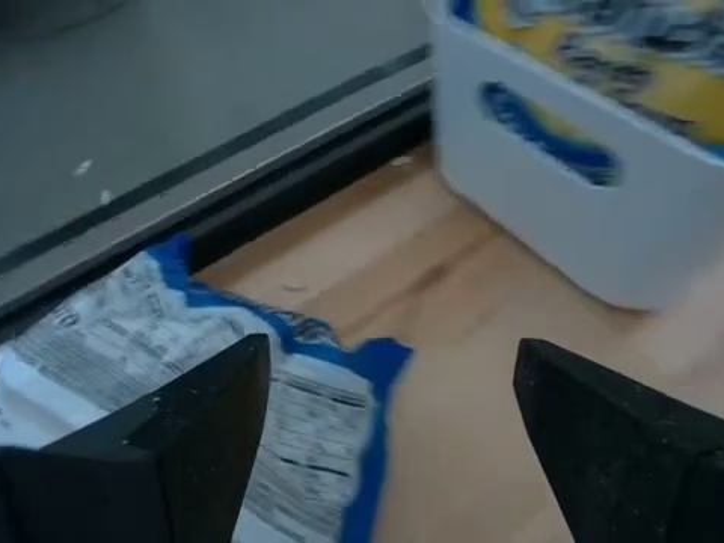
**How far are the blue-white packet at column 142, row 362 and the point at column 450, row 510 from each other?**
10.7 centimeters.

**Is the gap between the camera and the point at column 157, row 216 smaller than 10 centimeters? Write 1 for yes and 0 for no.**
0

